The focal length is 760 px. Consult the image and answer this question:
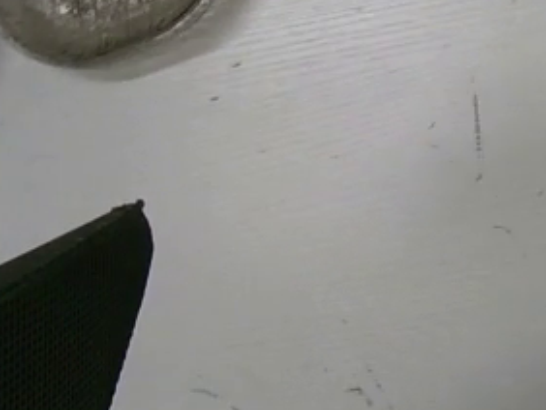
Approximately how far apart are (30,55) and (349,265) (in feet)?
0.68

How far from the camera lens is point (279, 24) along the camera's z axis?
407 mm

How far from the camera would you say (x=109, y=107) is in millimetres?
439

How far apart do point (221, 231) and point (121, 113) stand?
0.285 ft

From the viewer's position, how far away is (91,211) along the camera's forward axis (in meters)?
0.45

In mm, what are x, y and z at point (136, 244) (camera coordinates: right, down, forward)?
(-25, 7, 150)

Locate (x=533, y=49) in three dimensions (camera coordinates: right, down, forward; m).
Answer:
(0.133, -0.080, 0.369)

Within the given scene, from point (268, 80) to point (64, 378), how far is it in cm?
30.6

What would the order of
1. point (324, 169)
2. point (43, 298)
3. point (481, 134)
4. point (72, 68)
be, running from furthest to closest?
point (72, 68) → point (324, 169) → point (481, 134) → point (43, 298)

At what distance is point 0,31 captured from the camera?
0.44 meters

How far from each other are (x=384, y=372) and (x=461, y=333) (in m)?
0.05

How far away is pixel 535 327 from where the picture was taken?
0.38 metres

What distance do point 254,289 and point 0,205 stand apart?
156mm

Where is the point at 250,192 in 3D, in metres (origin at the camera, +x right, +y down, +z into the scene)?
(-0.011, -0.007, 0.420)

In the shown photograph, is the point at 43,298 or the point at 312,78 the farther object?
the point at 312,78

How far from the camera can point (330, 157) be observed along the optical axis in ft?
1.33

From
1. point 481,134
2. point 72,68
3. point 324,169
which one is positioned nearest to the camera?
point 481,134

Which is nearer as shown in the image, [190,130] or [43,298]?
[43,298]

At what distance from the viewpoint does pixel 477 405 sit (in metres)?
0.39

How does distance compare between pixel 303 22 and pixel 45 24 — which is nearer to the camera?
pixel 303 22

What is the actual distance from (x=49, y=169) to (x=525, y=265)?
269 mm

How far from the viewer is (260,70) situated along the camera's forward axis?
0.41m

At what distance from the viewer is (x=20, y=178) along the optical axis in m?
0.46
